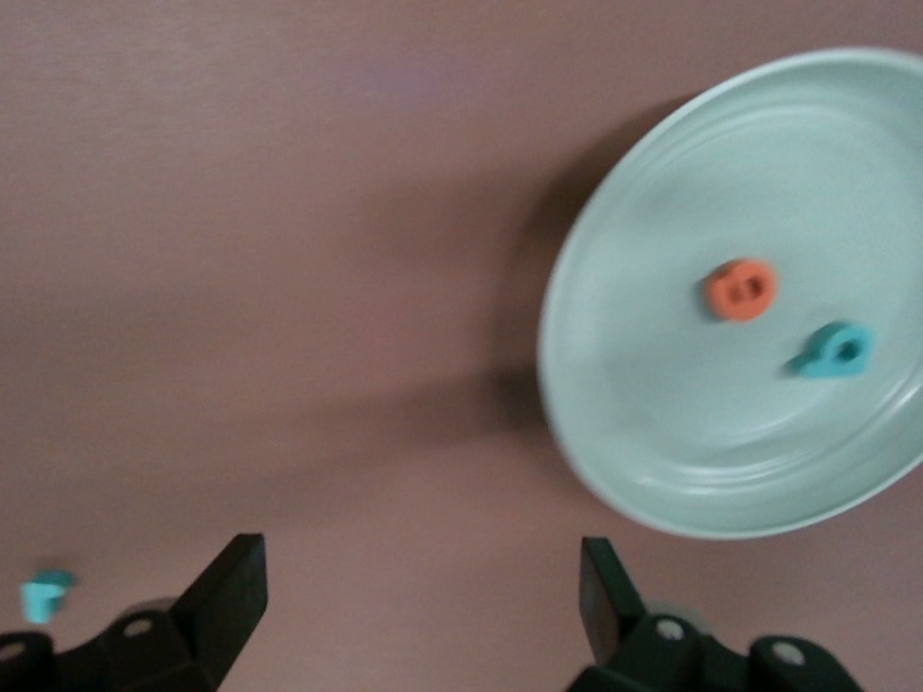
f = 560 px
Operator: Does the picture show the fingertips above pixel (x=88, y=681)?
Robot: Yes
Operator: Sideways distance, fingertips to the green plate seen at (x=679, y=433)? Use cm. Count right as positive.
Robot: +10.9
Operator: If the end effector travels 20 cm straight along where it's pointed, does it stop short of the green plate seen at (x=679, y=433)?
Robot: No
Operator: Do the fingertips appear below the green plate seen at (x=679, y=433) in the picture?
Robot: Yes
